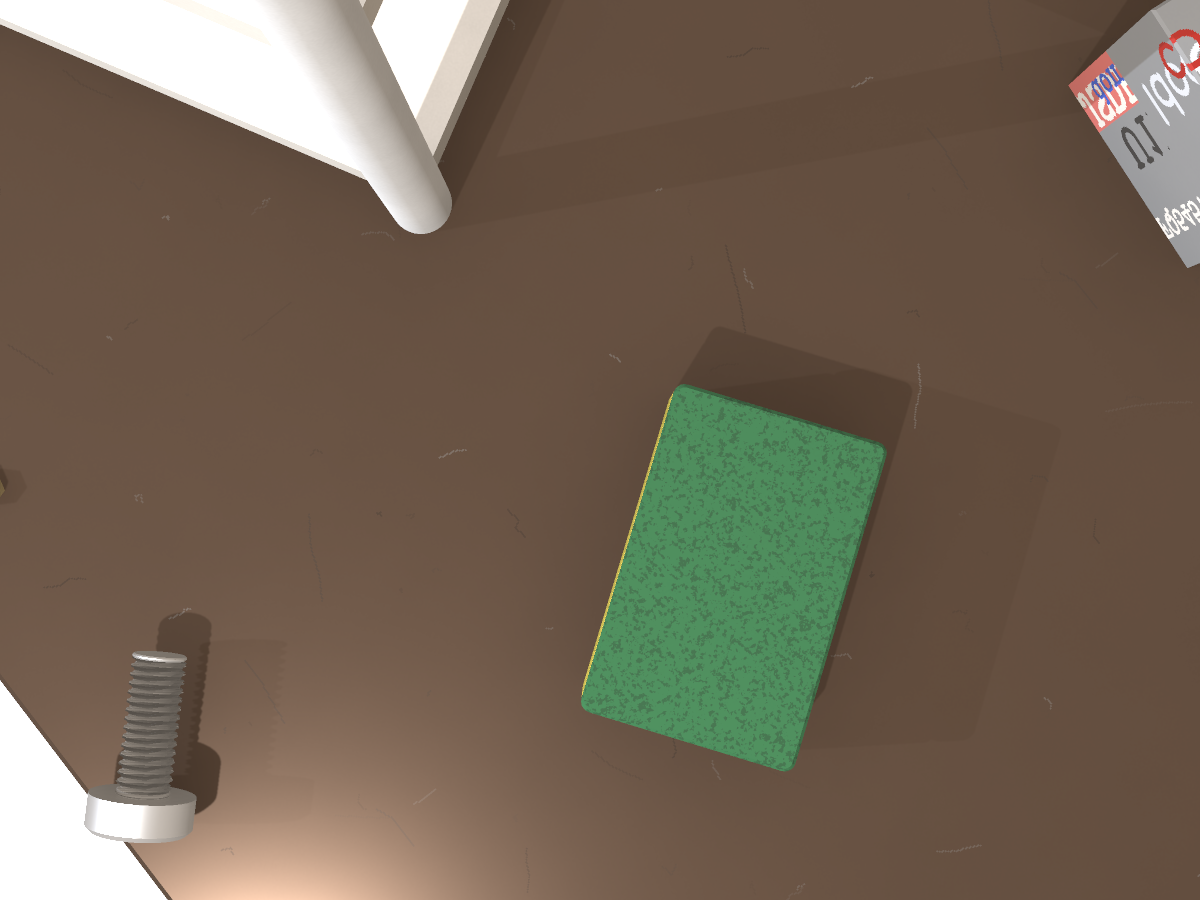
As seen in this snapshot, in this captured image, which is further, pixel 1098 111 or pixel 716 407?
pixel 1098 111

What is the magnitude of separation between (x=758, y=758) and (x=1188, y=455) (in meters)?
0.16

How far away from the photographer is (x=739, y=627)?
0.43 meters

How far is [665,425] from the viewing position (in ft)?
1.42

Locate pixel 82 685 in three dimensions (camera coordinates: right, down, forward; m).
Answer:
(-0.155, 0.071, 0.466)

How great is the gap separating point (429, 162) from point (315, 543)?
12.5cm

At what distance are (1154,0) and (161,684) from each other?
0.36 m

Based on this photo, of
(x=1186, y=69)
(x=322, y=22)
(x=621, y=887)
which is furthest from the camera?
(x=621, y=887)

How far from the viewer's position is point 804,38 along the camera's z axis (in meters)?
0.47

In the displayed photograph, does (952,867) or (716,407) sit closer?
(716,407)

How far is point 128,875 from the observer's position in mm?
1076

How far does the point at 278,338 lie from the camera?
470 mm

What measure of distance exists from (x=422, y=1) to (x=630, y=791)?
24.3 centimetres

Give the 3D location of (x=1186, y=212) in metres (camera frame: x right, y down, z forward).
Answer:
(0.169, -0.069, 0.449)

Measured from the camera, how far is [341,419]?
0.47m

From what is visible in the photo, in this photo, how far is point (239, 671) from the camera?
466 mm

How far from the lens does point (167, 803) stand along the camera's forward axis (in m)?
0.44

